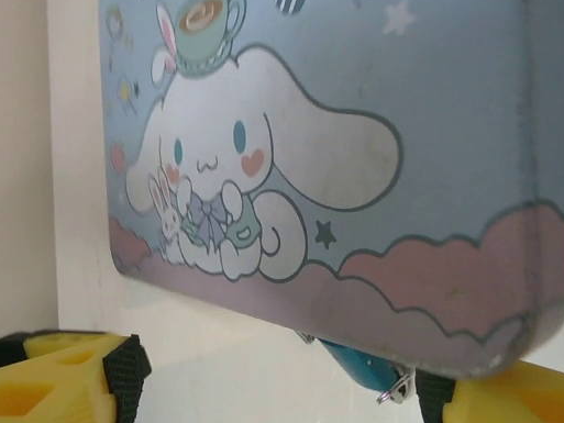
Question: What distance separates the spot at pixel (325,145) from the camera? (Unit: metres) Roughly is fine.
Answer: about 0.08 m

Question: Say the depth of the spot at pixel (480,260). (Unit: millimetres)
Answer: about 63 mm

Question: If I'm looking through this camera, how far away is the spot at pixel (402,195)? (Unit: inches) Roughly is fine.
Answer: about 3 in

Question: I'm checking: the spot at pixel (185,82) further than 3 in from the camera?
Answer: yes

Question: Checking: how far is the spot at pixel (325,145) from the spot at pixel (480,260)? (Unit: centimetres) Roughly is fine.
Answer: about 3 cm

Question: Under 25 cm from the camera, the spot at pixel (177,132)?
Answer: yes

